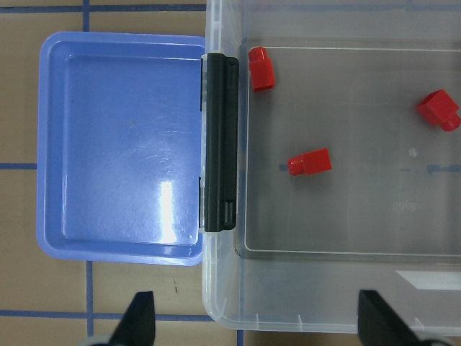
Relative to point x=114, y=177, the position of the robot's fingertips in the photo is lower.
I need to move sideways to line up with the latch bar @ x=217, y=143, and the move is 1.1 inches left.
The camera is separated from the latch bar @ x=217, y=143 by 13.3 inches.
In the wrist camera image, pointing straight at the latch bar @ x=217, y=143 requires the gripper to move up.
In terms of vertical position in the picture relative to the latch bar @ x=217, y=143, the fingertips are further down.
